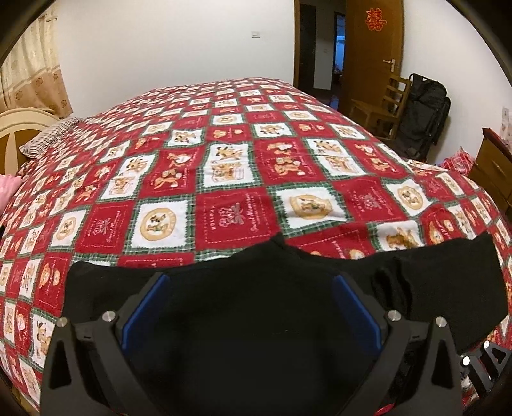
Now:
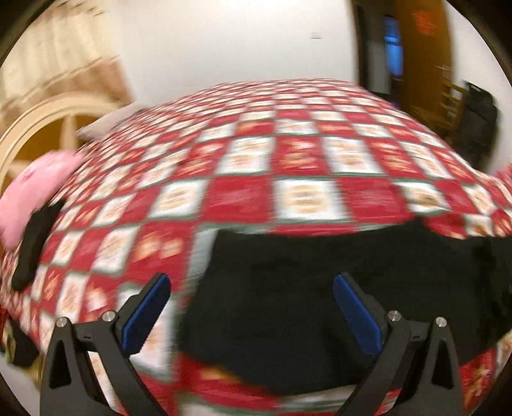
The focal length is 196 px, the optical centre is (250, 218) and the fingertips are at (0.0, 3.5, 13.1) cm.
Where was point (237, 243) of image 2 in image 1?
[78, 277]
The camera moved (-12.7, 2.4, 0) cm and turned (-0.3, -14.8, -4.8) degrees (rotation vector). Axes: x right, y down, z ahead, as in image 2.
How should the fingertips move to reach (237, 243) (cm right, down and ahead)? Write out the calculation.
Same point in image 1: (78, 277)
Lens distortion: too large to triangulate
Estimated depth ≈ 20.0 cm
Right of the camera = (x − centre x) × depth ÷ focal length = (237 − 250) × 20.0 ÷ 196 = -1.3 cm
Down from the camera = (y − centre y) × depth ÷ focal length = (243 − 218) × 20.0 ÷ 196 = 2.6 cm
Offset = (right, down, depth) − fingertips = (-1.3, 2.6, 20.0) − (0.0, 3.5, 13.1) = (-1.3, -0.9, 6.9) cm
If I closed now, would that point be between the fingertips? no
